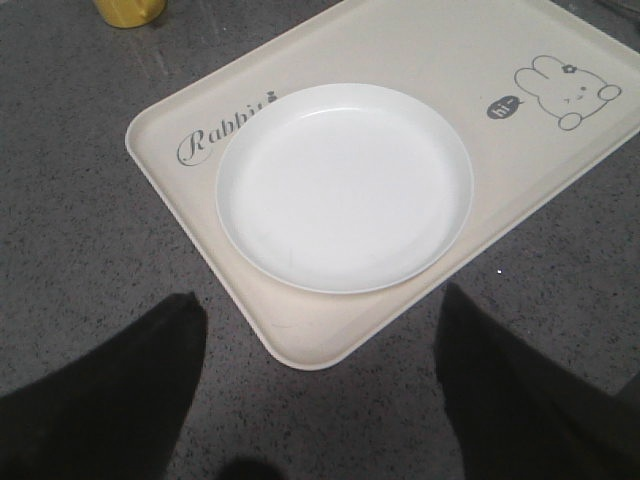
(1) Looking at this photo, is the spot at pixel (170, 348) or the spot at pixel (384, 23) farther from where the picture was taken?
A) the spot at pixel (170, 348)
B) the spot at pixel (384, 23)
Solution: B
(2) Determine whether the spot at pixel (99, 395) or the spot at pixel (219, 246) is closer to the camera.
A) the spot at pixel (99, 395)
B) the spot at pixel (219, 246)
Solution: A
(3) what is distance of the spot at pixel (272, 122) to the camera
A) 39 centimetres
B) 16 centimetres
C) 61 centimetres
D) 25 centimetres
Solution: A
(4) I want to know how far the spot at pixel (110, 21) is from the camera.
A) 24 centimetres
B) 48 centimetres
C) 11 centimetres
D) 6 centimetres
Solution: B
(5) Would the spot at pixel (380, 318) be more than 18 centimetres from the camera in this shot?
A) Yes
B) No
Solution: A
